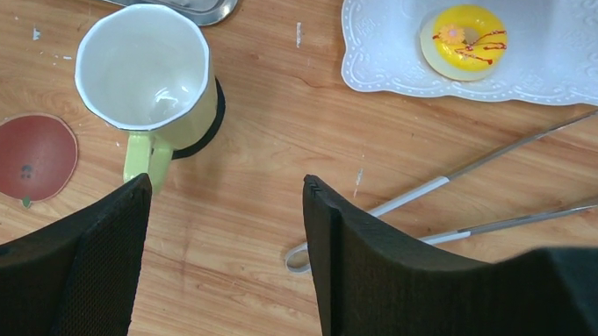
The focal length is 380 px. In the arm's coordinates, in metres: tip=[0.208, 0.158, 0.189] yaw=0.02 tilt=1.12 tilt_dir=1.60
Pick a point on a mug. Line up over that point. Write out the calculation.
Mug: at (144, 71)
Spot straight below the gripper: (242, 211)
Gap right in the image ≈ -0.075 m
Gap up in the image ≈ 0.106 m
Image right, in the arm's axes = (cos(yaw), sin(yaw)) = (cos(0.02), sin(0.02)) = (1.000, 0.020)
Image up, in the arm's axes = (-sin(yaw), cos(yaw)) = (-0.020, 1.000)
Move = gap right · image right + gap up · image up = -0.075 · (1.000, 0.020) + 0.106 · (-0.020, 1.000) = (-0.077, 0.104) m
Target = tip + move = (0.208, 0.158) + (-0.077, 0.104) = (0.131, 0.262) m
Distance to move = √((-0.077)² + 0.104²) = 0.129 m
Lined up before the move (within 0.02 m)? 0.129 ≥ 0.02, so no
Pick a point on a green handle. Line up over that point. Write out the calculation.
Green handle: at (149, 150)
Spot straight below the gripper: (242, 211)
Gap right in the image ≈ -0.053 m
Gap up in the image ≈ 0.032 m
Image right, in the arm's axes = (cos(yaw), sin(yaw)) = (cos(0.02), sin(0.02)) = (1.000, 0.020)
Image up, in the arm's axes = (-sin(yaw), cos(yaw)) = (-0.020, 1.000)
Move = gap right · image right + gap up · image up = -0.053 · (1.000, 0.020) + 0.032 · (-0.020, 1.000) = (-0.054, 0.031) m
Target = tip + move = (0.208, 0.158) + (-0.054, 0.031) = (0.154, 0.189) m
Distance to move = √((-0.054)² + 0.031²) = 0.062 m
Lined up before the move (within 0.02 m)? 0.062 ≥ 0.02, so no
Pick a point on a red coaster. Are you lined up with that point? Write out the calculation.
Red coaster: at (31, 151)
Spot straight below the gripper: (242, 211)
Gap right in the image ≈ -0.190 m
Gap up in the image ≈ 0.054 m
Image right, in the arm's axes = (cos(yaw), sin(yaw)) = (cos(0.02), sin(0.02)) = (1.000, 0.020)
Image up, in the arm's axes = (-sin(yaw), cos(yaw)) = (-0.020, 1.000)
Move = gap right · image right + gap up · image up = -0.190 · (1.000, 0.020) + 0.054 · (-0.020, 1.000) = (-0.191, 0.050) m
Target = tip + move = (0.208, 0.158) + (-0.191, 0.050) = (0.017, 0.208) m
Distance to move = √((-0.191)² + 0.050²) = 0.197 m
Lined up (within 0.02 m)? 0.197 ≥ 0.02, so no
